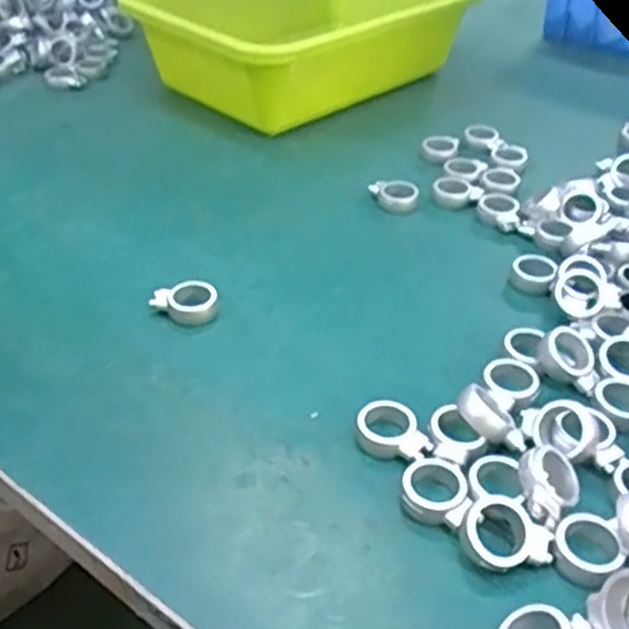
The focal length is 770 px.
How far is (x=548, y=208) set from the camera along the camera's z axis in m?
0.471

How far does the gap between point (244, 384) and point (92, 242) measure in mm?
155

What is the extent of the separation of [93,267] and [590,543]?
11.43 inches

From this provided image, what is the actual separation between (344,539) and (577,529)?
89mm

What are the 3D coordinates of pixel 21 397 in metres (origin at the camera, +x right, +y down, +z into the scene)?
(-0.133, 0.038, 0.355)

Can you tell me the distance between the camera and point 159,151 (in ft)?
1.816

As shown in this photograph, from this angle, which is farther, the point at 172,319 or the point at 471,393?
the point at 172,319

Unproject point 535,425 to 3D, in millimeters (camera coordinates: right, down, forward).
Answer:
(95, 48, 334)

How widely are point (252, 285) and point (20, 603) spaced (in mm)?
747

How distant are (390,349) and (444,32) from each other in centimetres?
36.7

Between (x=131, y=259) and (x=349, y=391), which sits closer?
(x=349, y=391)

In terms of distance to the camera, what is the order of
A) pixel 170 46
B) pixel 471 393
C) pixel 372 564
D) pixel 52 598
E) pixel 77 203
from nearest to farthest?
pixel 372 564 < pixel 471 393 < pixel 77 203 < pixel 170 46 < pixel 52 598

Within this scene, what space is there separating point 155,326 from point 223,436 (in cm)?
8.8

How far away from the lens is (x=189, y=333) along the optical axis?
39.4cm

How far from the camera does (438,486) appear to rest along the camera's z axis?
318 millimetres

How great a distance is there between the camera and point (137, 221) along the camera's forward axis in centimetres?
47.7

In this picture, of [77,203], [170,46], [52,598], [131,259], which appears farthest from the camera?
[52,598]

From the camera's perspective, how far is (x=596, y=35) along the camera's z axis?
28.78 inches

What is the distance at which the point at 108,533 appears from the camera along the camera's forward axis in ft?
0.993

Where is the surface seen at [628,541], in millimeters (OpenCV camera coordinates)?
(113, 81, 280)

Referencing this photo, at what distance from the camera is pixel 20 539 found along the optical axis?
0.943 meters

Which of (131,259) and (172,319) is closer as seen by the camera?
(172,319)

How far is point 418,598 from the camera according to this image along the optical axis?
0.281 meters
